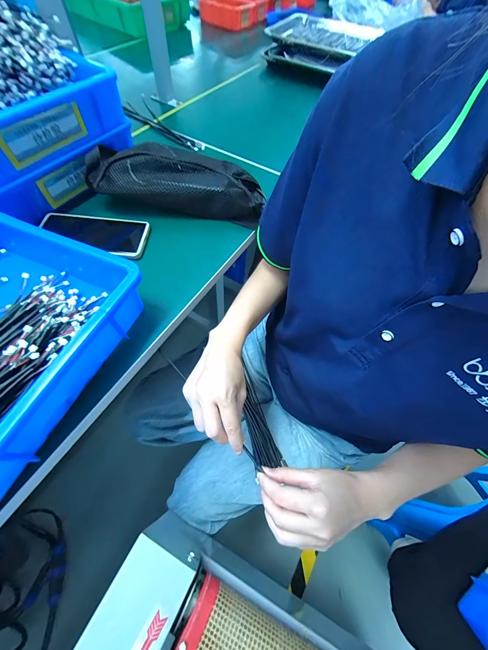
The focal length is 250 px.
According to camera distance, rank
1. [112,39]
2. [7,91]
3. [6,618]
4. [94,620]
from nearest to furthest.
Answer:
[94,620] → [7,91] → [6,618] → [112,39]

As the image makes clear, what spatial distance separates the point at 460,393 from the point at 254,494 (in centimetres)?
38.1

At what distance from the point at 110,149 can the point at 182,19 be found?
3.125 feet

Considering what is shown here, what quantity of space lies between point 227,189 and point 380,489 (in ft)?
1.486

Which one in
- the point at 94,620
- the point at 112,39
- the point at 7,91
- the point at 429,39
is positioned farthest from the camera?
the point at 112,39

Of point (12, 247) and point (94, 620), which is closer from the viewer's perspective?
point (94, 620)

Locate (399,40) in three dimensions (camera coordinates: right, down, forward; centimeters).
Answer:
(11.1, -20.2, 17.7)

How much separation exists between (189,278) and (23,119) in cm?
30.5

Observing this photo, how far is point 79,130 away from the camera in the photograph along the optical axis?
0.396 meters

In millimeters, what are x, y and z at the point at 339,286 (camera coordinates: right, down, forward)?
(97, -39, 254)

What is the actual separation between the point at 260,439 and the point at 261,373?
123mm

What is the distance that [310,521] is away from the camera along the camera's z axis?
23.3 cm

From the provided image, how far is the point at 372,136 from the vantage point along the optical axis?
0.197 m

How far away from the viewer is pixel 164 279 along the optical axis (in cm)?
47.5

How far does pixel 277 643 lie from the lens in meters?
0.301

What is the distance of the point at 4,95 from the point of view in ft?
1.183

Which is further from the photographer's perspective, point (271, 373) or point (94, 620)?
point (271, 373)

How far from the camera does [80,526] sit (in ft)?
2.579

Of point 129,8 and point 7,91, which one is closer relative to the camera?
point 7,91

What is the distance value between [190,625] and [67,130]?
0.691 m

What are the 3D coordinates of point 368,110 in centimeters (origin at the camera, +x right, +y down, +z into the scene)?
(9.6, -16.6, 19.3)

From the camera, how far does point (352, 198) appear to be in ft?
0.723

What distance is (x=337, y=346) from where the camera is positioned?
0.949ft
